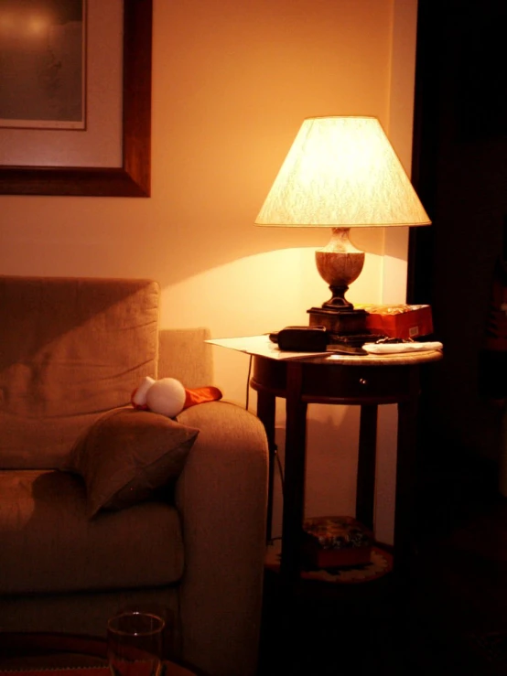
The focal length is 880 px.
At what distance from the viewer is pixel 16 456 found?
2.13m

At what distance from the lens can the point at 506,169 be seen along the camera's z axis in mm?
3879

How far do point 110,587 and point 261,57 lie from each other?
163 cm

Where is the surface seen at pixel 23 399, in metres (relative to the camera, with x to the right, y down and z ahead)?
(-0.57, 0.15, 2.19)

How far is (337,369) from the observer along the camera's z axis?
2074 mm

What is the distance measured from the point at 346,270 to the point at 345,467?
30.6 inches

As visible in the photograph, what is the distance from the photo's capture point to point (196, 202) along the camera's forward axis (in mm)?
2643

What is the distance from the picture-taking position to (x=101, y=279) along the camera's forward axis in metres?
2.31

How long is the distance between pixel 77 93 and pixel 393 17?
97cm

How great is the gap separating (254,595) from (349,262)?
87 cm

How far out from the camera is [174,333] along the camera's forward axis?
2.42 m

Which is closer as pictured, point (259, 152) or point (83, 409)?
point (83, 409)

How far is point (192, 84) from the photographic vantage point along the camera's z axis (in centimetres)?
261

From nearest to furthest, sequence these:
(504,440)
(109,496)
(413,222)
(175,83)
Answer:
(109,496), (413,222), (175,83), (504,440)

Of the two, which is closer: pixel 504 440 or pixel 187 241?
pixel 187 241

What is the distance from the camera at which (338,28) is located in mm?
2648

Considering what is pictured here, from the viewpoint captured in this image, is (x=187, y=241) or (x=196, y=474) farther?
(x=187, y=241)

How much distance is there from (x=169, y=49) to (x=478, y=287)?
2105 millimetres

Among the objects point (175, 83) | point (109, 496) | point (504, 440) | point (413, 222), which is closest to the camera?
point (109, 496)

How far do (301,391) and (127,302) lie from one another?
20.5 inches

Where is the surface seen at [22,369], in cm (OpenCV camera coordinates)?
(-58, 8, 221)

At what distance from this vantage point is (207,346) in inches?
95.2

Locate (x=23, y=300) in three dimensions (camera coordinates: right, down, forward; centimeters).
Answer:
(-59, -10, 226)
